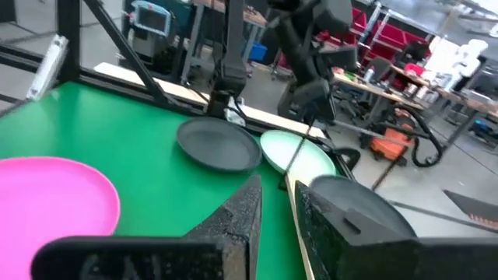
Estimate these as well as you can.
fingertip distance (the pale pink plate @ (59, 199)): 13 in
